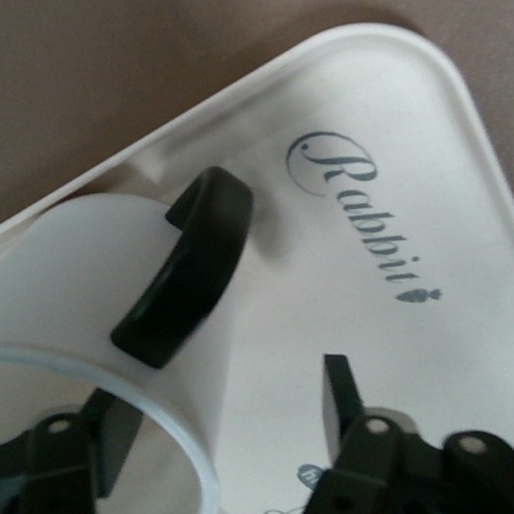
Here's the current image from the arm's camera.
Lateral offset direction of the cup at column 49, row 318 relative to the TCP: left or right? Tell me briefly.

Relative to my fingers, the cup at column 49, row 318 is on my left.

